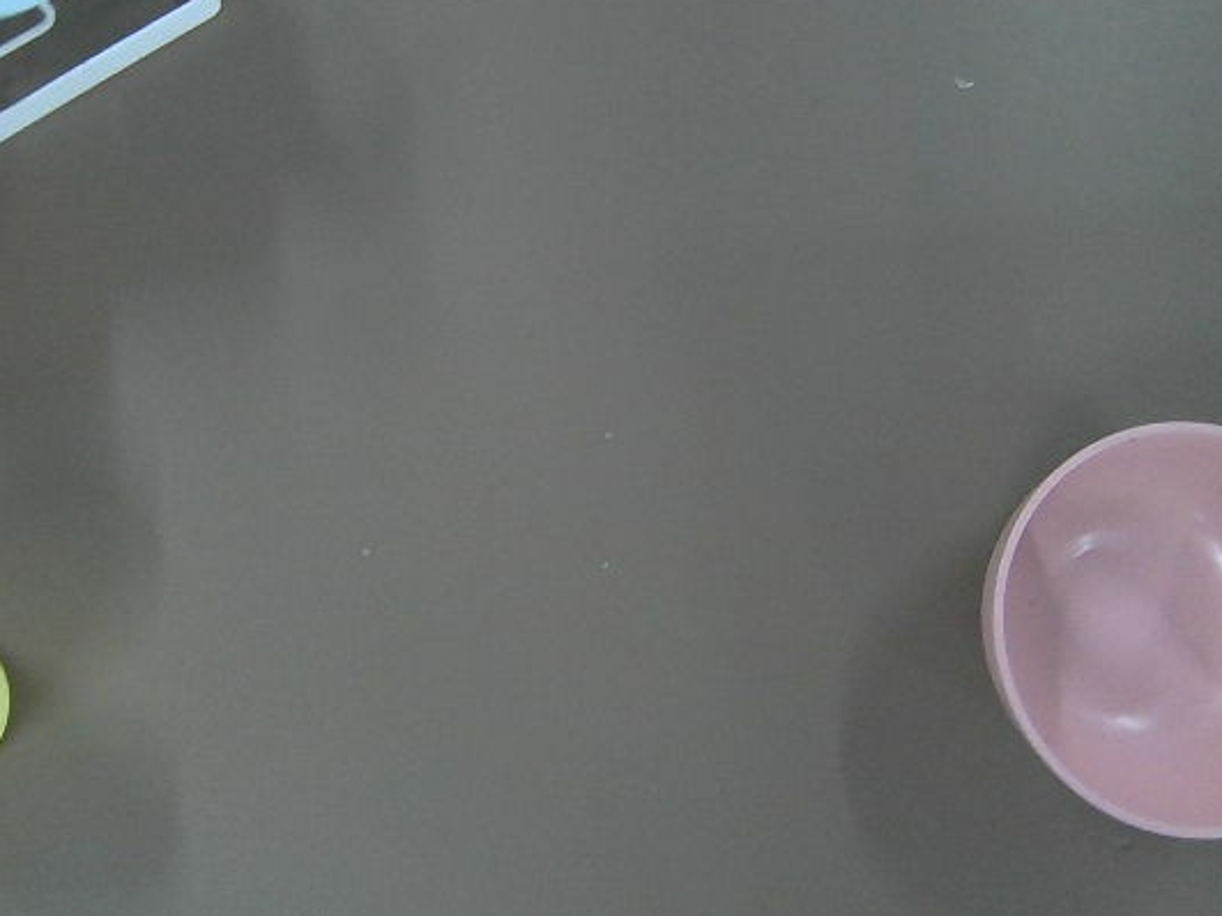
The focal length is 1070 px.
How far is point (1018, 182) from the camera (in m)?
0.421
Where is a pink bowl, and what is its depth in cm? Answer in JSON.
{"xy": [1151, 615], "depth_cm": 40.5}
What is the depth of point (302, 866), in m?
0.381
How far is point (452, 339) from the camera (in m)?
0.405
